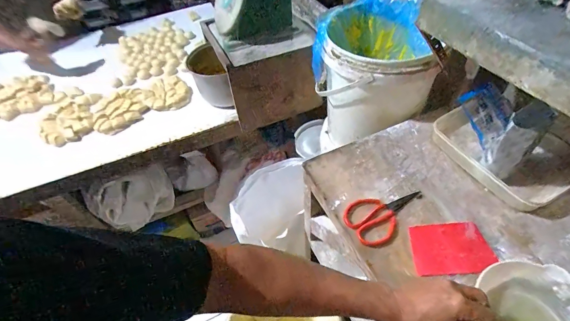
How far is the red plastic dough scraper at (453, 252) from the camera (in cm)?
58.2
